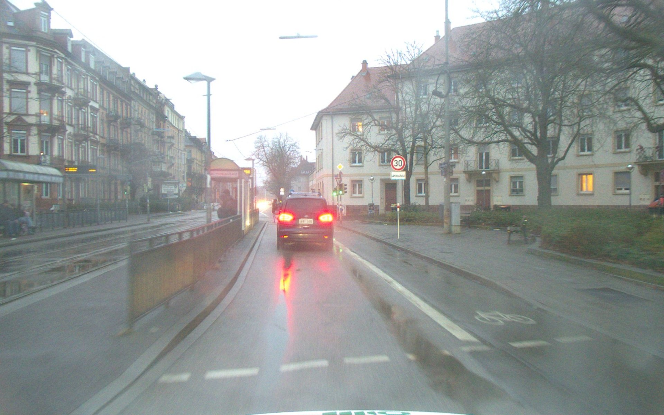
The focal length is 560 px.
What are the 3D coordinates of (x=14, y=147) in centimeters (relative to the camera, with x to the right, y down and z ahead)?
(-2940, -495, 5076)

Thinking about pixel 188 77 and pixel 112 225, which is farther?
pixel 112 225

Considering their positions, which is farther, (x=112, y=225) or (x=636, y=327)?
(x=112, y=225)

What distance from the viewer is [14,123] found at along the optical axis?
5058cm

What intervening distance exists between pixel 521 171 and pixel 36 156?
144 feet

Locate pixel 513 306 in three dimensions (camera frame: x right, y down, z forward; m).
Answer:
(2.76, 1.52, 8.73)

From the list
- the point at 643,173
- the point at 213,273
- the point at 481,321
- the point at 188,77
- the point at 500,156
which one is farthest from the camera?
the point at 500,156

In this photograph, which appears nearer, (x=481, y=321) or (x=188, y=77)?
(x=481, y=321)

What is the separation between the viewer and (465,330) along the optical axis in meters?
7.09

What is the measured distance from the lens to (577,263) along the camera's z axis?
12551 millimetres

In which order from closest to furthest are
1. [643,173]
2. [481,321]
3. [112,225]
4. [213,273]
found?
[481,321] → [213,273] → [112,225] → [643,173]

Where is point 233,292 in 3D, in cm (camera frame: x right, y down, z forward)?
(-174, 141, 939)

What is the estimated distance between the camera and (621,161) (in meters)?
42.4

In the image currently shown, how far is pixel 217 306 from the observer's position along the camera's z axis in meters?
8.12

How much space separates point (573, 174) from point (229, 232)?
125ft

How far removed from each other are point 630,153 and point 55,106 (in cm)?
5054

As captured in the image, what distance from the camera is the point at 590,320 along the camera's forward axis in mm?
7738

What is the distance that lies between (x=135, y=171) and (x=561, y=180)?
50.1 m

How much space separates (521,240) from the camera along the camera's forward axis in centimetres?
1897

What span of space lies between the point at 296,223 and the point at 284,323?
978cm

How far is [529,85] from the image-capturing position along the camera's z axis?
1921 cm

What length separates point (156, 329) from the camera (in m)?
6.38

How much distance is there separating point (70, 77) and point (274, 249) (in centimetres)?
5017
